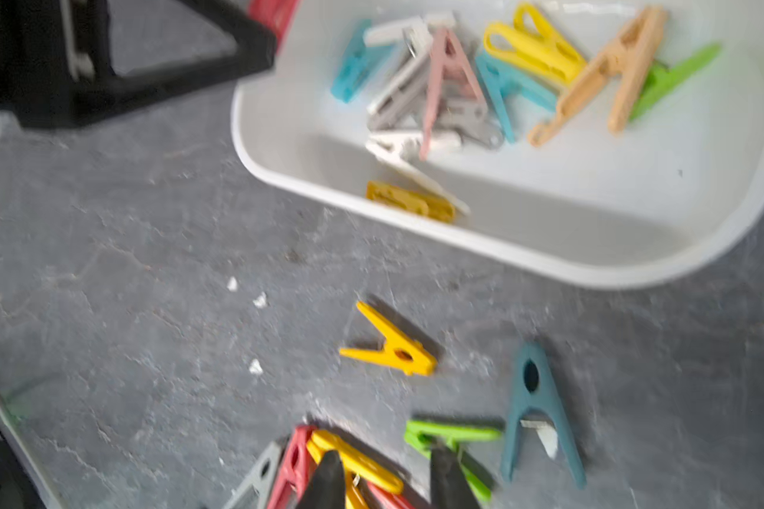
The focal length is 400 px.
Input: If I crop the image to keep only what lies left of the gripper, will the yellow plastic clothespin @ [542, 54] still be in the crop? Answer in JSON.
Output: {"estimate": "no"}
Input: If you had to point to where the teal plastic clothespin @ [506, 81] is, would you point left or right of centre? Answer in JSON.
Output: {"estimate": "right"}
